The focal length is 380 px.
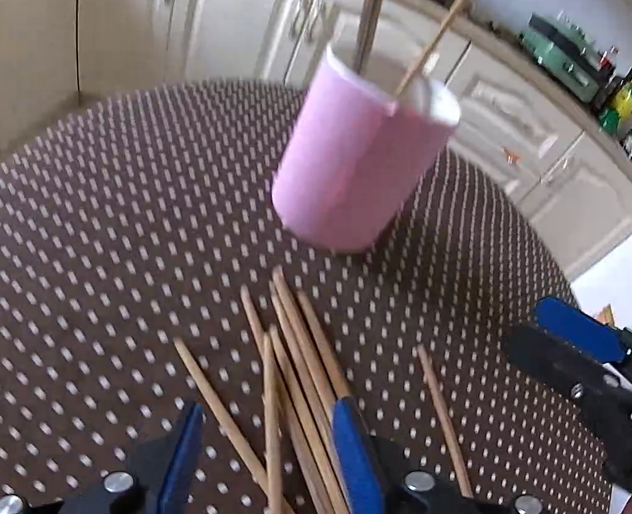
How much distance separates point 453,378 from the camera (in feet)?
0.751

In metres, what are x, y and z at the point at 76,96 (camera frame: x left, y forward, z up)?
(0.902, 1.185, 0.678)

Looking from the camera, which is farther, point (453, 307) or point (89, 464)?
point (453, 307)

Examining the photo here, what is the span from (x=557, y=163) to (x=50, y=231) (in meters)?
1.272

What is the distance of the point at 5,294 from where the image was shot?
0.507 feet

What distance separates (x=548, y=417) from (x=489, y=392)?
78mm

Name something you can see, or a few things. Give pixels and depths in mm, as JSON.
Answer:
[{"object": "chopsticks", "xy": [300, 395], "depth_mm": 186}, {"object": "pink cup", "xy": [355, 162], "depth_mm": 194}]

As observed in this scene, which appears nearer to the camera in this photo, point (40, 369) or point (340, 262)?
point (40, 369)

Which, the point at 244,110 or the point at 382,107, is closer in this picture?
the point at 382,107

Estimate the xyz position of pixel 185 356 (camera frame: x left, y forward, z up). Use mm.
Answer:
(65, 175, -49)

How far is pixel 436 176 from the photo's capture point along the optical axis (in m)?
0.355

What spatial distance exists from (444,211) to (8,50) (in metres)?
1.223

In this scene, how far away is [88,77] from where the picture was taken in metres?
1.127

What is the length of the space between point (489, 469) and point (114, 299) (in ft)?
0.822

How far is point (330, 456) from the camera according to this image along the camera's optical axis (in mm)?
168

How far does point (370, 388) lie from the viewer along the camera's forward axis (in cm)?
20.3

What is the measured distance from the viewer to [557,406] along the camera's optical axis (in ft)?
0.855

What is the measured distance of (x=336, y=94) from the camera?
176mm
